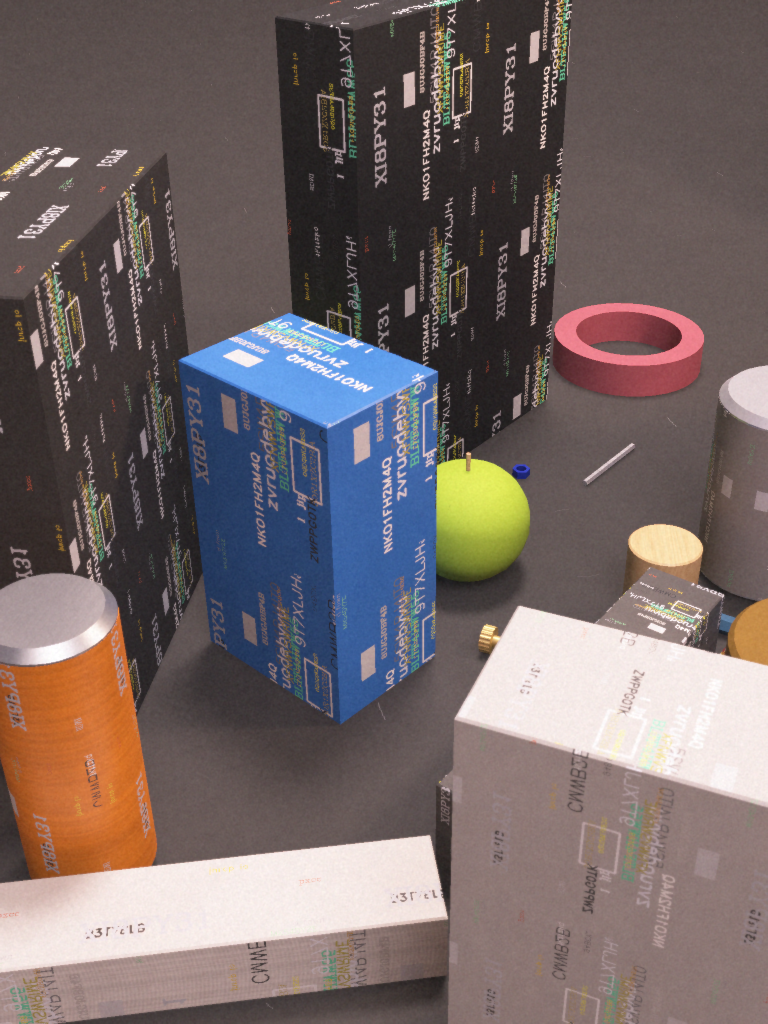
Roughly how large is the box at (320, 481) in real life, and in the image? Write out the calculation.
True size ≈ 19.2 cm
Opposite edges: (302, 318), (348, 718)
Apparent size = √((348 - 302)² + (718 - 318)²) = 403 px
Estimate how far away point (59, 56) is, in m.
1.760
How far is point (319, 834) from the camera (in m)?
0.536
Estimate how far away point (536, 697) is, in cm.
33.1
